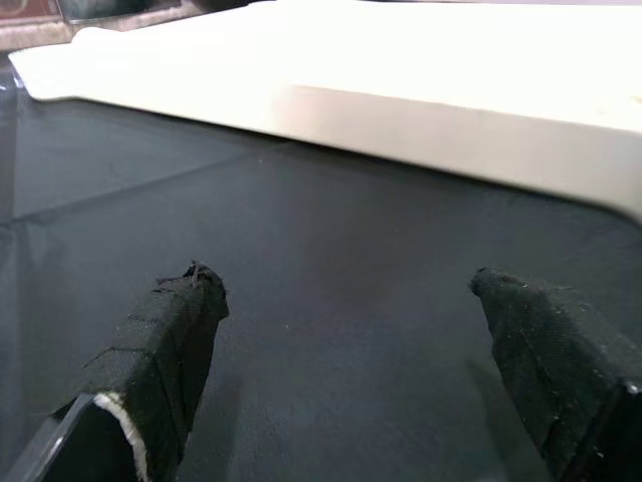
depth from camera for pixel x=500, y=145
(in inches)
Close to 7.8 in.
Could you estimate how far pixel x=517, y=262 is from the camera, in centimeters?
Depth: 17.1 cm.
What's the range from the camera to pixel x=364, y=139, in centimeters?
It's roughly 23.8 cm from the lens.
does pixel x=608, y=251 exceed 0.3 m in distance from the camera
Nope.
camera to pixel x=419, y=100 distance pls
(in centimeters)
20.8 cm or so.
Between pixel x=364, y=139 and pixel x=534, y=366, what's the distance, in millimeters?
Roughly 180 mm in a straight line.
